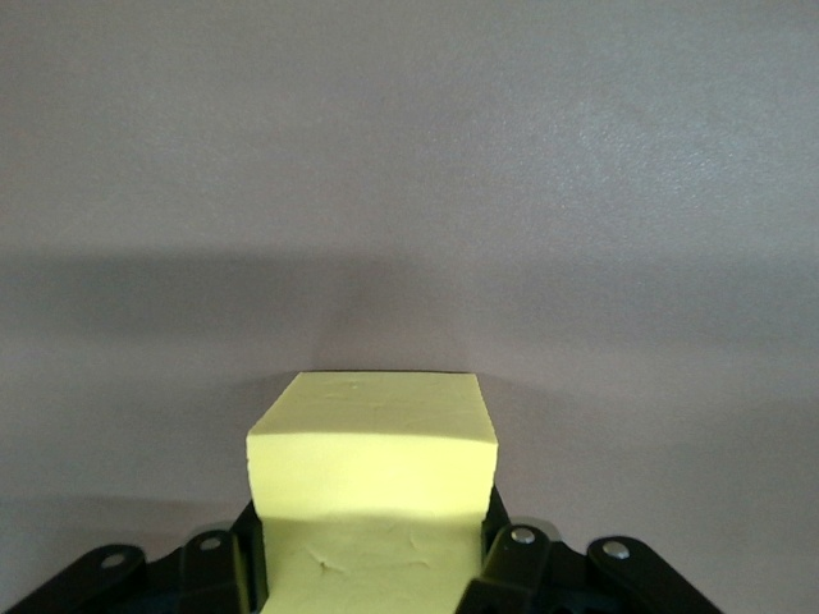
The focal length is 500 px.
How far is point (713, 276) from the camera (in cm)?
17.3
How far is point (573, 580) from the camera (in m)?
0.105
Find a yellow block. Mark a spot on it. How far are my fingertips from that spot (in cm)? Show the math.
Where the fingertips would meet: pixel (379, 489), depth ≈ 16.4 cm
Yellow block: pixel (371, 466), depth ≈ 12.0 cm
Ahead = object depth − fingertip depth = 12.0 − 16.4 = -4.4 cm
Right of the fingertips ≈ 0.1 cm
Down from the fingertips ≈ -2.2 cm
Distance = √(ahead² + right² + down²) = √((-4.4)² + 0.1² + (-2.2)²) = 4.9 cm
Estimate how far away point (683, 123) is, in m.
0.164
